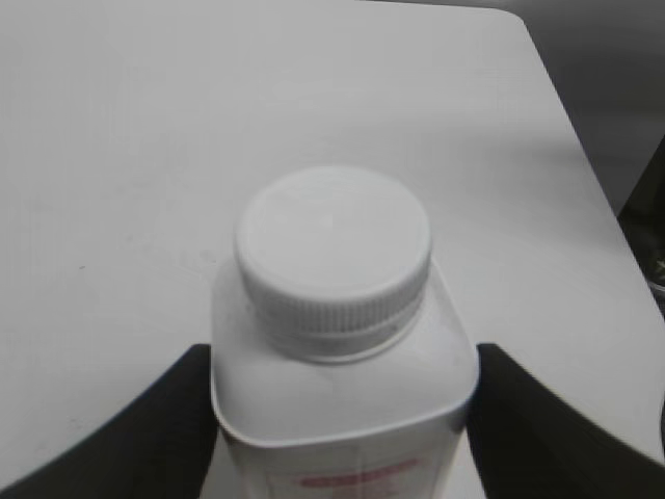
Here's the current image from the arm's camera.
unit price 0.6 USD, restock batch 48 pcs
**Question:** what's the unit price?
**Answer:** 0.6 USD

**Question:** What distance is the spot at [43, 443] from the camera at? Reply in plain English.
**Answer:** The distance between the lens and the spot at [43, 443] is 177 mm.

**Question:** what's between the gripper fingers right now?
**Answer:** a white plastic bottle

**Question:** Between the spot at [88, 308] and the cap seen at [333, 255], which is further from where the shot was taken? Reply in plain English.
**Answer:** Comparing how far the cap seen at [333, 255] and the spot at [88, 308] are from the camera, the farther is the spot at [88, 308].

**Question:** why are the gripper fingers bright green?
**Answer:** they aren't, they're black

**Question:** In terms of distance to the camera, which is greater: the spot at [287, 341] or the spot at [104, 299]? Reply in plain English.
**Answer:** When the spot at [287, 341] and the spot at [104, 299] are compared by camera distance, the farther is the spot at [104, 299].

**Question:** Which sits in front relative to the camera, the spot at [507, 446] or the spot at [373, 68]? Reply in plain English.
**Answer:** Of the spot at [507, 446] and the spot at [373, 68], the lower depth value goes to the spot at [507, 446].

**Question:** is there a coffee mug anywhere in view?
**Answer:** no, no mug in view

